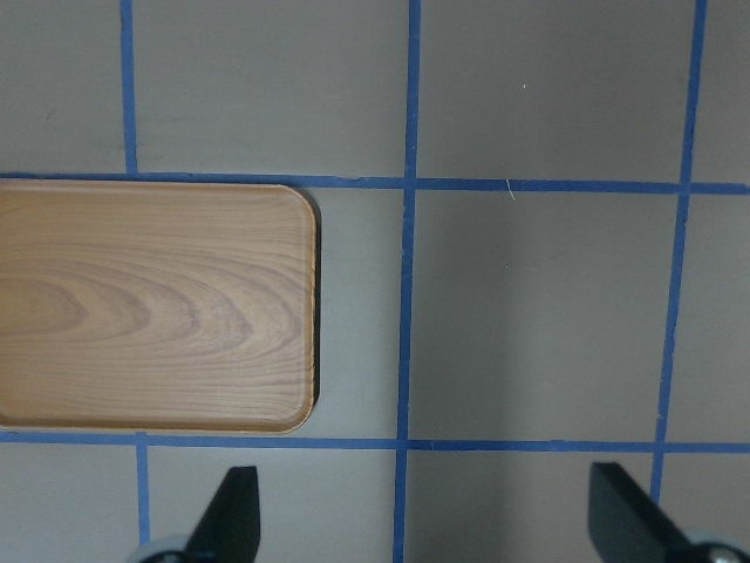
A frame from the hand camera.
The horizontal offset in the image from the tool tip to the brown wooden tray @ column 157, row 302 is 21 cm to the left.
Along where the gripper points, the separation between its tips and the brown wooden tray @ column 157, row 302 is 33 cm.
